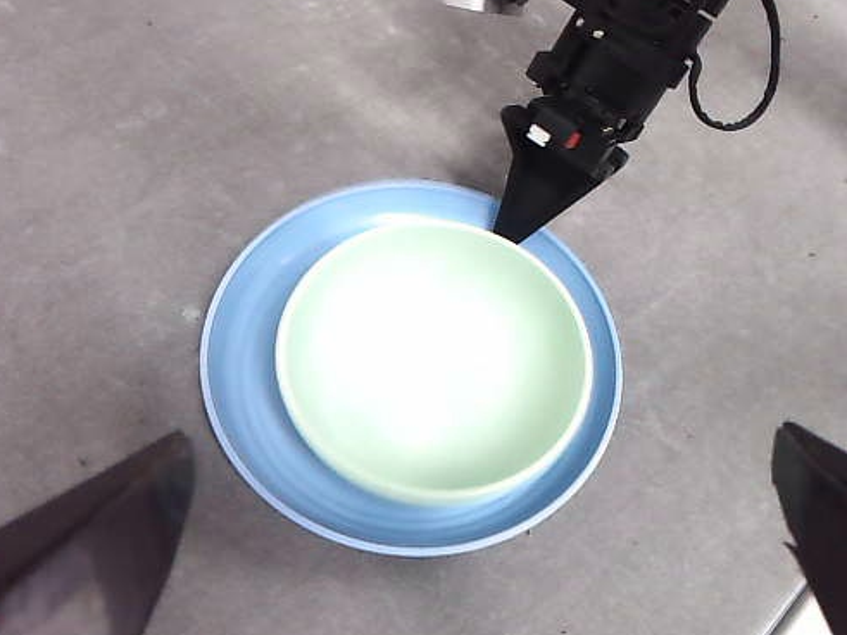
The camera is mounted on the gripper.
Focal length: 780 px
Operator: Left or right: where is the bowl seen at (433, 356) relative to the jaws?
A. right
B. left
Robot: B. left
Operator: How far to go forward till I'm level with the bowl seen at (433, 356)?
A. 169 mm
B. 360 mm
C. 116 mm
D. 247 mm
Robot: D. 247 mm
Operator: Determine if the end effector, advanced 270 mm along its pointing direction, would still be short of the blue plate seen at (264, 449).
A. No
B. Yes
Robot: A. No
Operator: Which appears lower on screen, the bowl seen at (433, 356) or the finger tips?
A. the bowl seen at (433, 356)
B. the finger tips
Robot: B. the finger tips
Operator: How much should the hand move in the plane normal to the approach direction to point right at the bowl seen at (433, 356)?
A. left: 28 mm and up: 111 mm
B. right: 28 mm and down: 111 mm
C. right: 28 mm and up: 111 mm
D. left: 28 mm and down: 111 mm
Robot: D. left: 28 mm and down: 111 mm
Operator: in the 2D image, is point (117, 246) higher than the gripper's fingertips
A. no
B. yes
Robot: B. yes
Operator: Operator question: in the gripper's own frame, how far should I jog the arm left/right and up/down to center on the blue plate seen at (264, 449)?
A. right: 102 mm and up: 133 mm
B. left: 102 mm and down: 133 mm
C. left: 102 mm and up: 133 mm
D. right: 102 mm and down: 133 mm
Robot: B. left: 102 mm and down: 133 mm
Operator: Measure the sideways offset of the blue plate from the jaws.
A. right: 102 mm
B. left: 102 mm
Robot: B. left: 102 mm
